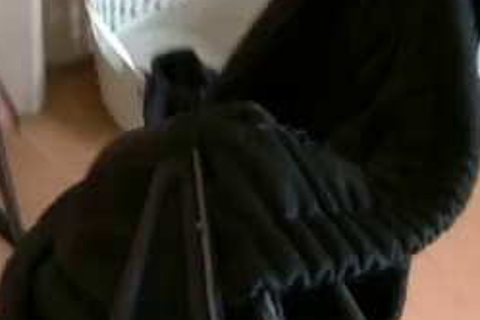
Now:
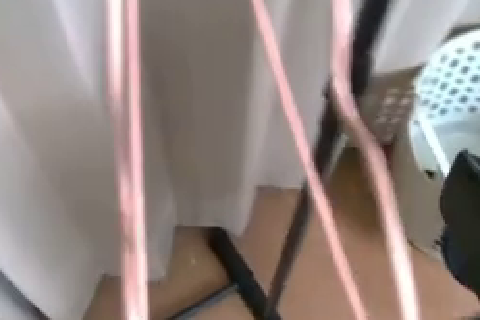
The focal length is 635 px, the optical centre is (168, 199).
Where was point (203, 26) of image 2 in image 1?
out of view
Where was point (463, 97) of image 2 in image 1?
out of view
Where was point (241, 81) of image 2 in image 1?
out of view
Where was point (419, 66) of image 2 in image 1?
out of view
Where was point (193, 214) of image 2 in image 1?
out of view
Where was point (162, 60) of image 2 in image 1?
out of view
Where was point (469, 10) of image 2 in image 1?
out of view
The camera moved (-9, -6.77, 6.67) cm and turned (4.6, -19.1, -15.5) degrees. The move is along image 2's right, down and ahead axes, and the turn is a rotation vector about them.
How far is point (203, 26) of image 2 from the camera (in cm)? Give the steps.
Match in image 1: out of view, so can't triangulate
Depth by eye ≈ 71.3 cm
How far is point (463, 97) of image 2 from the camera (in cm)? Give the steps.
Match in image 1: out of view, so can't triangulate
Depth by eye ≈ 128.3 cm
